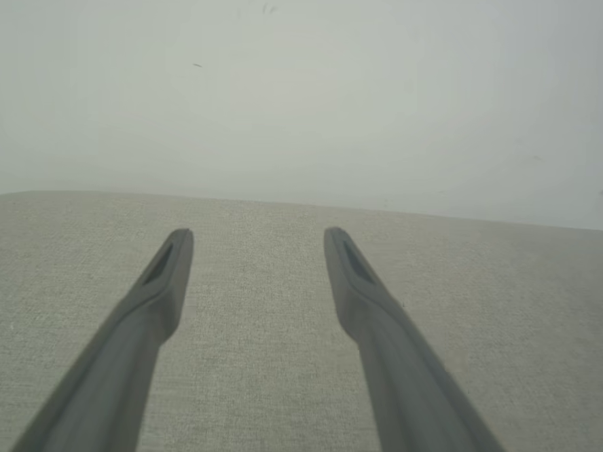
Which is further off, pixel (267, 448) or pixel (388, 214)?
Pixel (388, 214), I'd say.

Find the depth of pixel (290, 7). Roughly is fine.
The depth is 497 mm.

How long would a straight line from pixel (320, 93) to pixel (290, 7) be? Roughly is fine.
The distance is about 139 mm.

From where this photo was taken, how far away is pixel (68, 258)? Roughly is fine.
Close to 306 mm.

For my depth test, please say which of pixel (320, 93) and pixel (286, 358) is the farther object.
The farther one is pixel (320, 93).

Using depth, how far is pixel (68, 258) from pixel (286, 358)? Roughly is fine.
Around 233 mm, point to point.

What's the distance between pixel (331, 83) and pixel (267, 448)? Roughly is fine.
Estimated: 527 mm.

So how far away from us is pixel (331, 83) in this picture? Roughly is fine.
About 563 mm from the camera.

